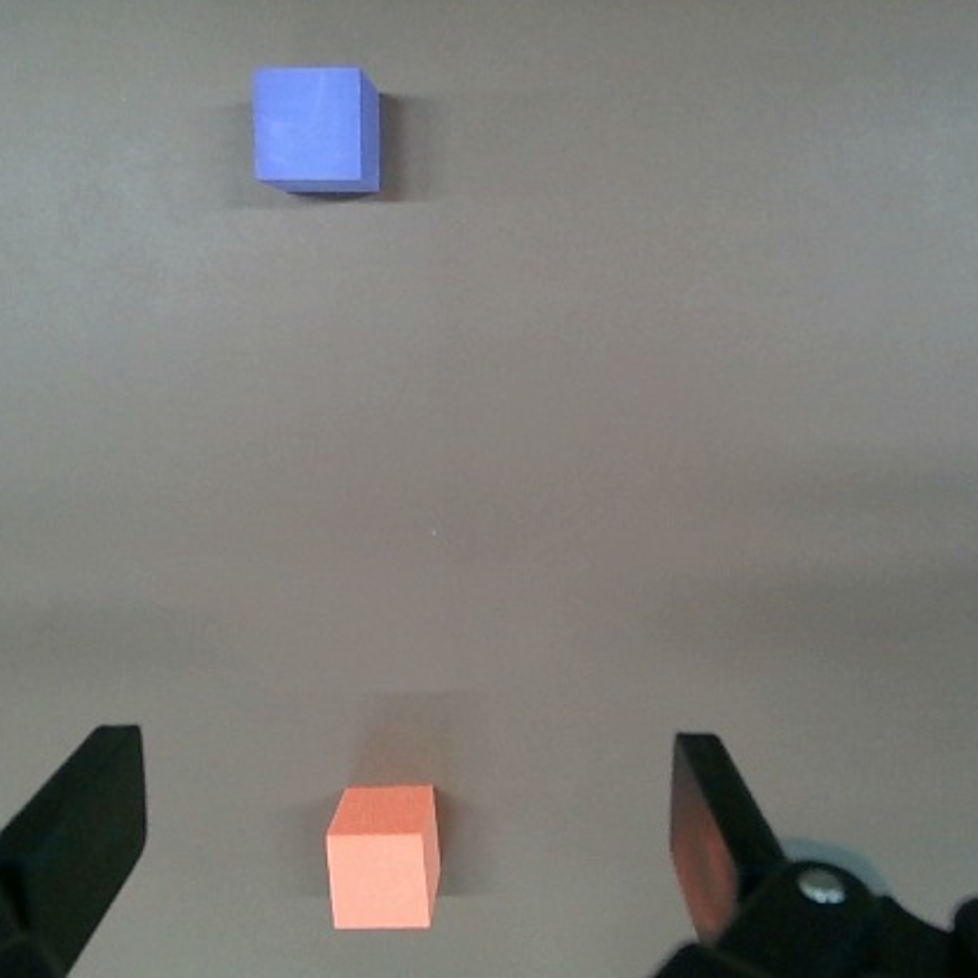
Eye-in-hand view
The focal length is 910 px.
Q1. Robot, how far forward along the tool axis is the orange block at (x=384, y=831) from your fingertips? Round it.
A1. Around 0.37 m forward.

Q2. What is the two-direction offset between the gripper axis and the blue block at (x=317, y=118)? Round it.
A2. The gripper should go 0.07 m left and 0.19 m up.

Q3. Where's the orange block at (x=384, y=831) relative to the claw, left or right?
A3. Should be left.

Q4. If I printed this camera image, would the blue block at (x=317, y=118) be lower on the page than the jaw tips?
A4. No.

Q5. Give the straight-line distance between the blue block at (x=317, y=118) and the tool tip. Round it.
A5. About 0.41 m straight-line.

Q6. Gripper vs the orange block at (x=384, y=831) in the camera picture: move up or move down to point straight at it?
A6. The answer is down.

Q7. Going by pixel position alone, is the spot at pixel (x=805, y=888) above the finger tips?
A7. No.

